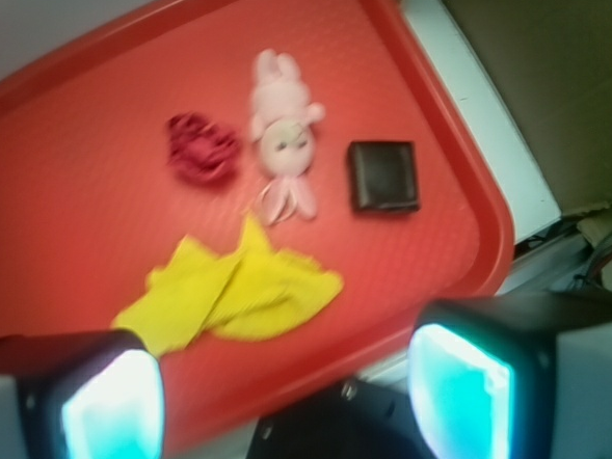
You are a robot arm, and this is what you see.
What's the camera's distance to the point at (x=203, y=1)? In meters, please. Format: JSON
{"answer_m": 0.25}

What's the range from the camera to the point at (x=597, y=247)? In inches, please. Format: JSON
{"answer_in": 10}

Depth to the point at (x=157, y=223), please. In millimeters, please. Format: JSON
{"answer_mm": 237}

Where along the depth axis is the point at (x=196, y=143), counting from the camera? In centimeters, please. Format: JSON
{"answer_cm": 21}

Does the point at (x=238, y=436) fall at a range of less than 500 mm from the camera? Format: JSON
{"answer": true}

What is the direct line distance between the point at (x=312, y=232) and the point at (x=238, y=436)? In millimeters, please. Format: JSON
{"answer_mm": 149}

